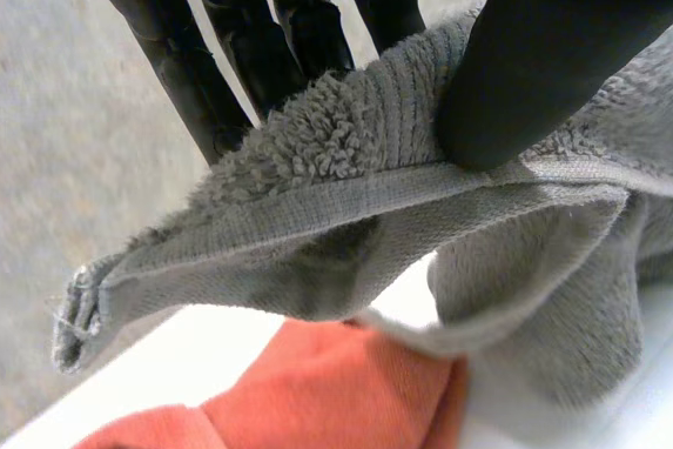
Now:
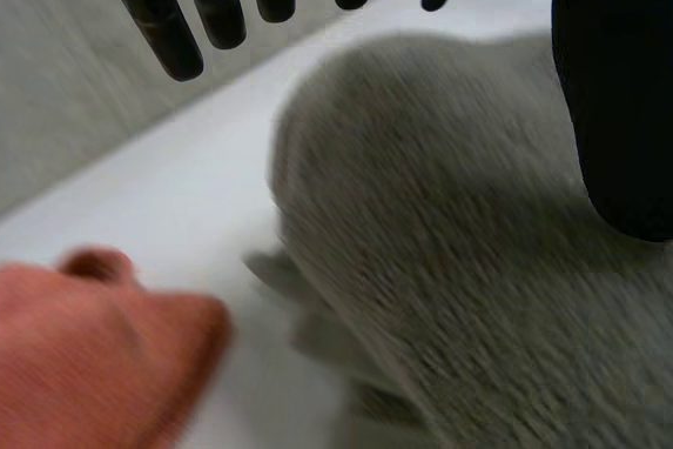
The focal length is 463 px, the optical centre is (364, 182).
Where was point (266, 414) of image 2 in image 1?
[517, 424]
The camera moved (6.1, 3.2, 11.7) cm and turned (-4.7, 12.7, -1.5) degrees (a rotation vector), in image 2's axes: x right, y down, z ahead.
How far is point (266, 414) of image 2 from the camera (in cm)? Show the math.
Match in image 1: (517, 424)
Lens distortion: small
Corrected for the turn = (517, 424) rotated by (4.7, -12.7, 1.5) degrees = (400, 371)
Parallax in x = 400 − 266 = 134 px
Pixels from centre = 400 − 364 = 36 px
Depth = (focal length × move right − pixels from centre × move ahead) / parallax = (463 × 6.1 − 36 × 11.7) / 134 = (2824.3 − 421.2) / 134 = 2403.1 / 134 = 17.9 cm
